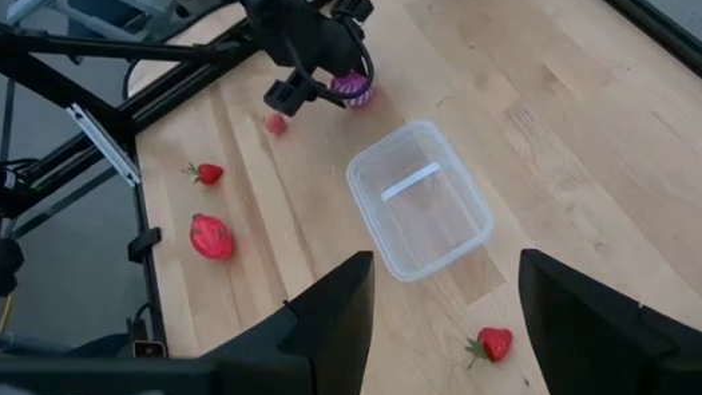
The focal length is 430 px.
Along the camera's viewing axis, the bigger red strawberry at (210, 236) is 56.6 cm out.
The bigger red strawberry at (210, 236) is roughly 5.2 cm across.
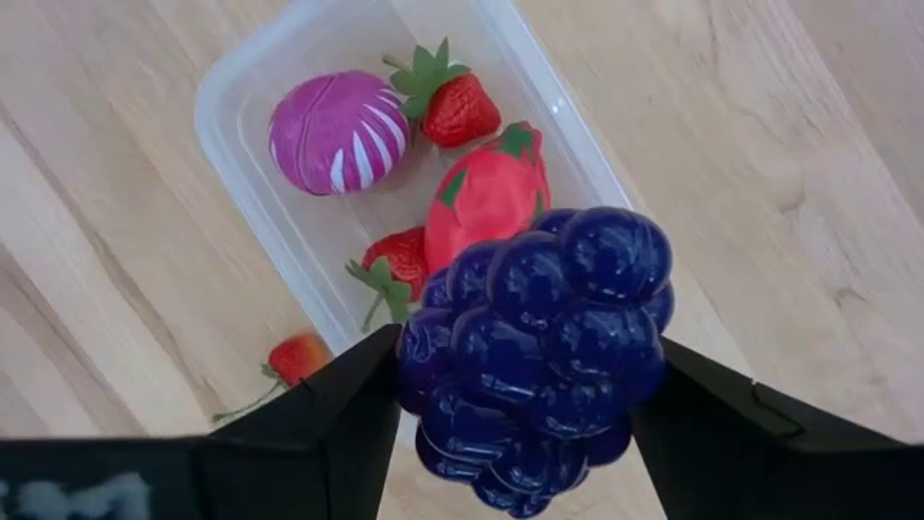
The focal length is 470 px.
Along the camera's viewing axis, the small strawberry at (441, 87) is 18.6 cm out.
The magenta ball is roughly 5.3 cm across.
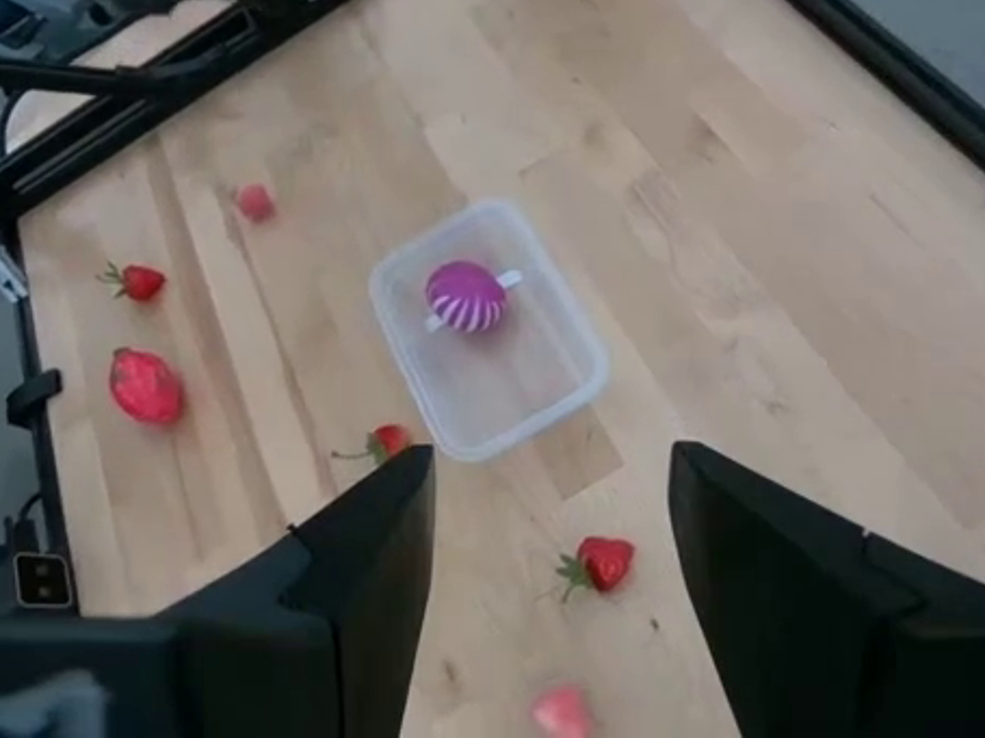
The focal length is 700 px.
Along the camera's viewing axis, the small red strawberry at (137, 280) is 62.6 cm out.
